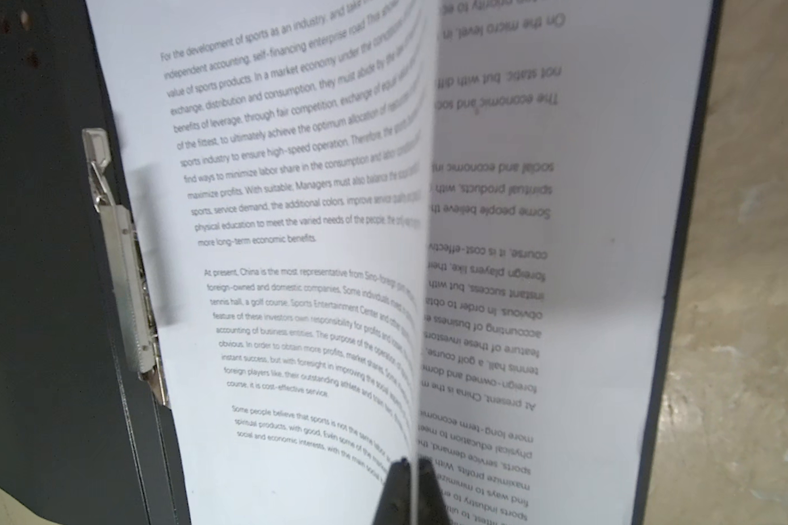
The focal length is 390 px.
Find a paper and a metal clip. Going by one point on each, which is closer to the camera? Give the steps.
Paper: pixel (265, 43), depth ≈ 14.2 cm
Metal clip: pixel (118, 228), depth ≈ 18.5 cm
Compare the depths: 14.2 < 18.5
Answer: paper
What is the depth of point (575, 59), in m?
0.113
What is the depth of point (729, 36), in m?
0.101
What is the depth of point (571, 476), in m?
0.141
